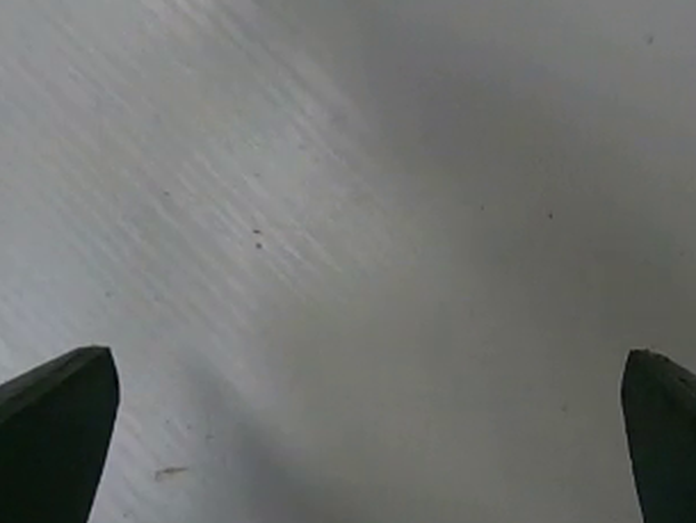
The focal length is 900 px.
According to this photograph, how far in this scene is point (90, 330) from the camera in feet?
0.643

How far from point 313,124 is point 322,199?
0.016m

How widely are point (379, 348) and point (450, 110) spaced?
51mm

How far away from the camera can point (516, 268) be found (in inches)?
7.21

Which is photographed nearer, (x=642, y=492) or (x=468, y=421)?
(x=642, y=492)

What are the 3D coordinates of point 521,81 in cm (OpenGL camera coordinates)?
(3.6, 3.7, -18.2)

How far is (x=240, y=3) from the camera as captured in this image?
19.0cm

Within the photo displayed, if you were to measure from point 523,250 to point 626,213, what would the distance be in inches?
0.87

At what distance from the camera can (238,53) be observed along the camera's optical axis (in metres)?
0.191

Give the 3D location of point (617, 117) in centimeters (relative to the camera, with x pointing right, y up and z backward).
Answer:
(5.5, 2.9, -18.0)

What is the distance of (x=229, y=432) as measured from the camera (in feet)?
0.630

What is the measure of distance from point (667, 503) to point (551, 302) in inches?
2.57

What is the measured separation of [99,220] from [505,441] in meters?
0.098

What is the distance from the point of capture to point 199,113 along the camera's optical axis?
192mm

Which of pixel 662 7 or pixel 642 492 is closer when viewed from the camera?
pixel 642 492

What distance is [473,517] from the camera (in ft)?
0.607

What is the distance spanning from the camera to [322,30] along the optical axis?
18.8 centimetres

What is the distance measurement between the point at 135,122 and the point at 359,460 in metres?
0.086

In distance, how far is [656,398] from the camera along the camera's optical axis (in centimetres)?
12.9

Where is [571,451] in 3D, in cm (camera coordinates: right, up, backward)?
(4.6, -3.9, -18.2)

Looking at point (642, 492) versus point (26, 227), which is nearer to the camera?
point (642, 492)
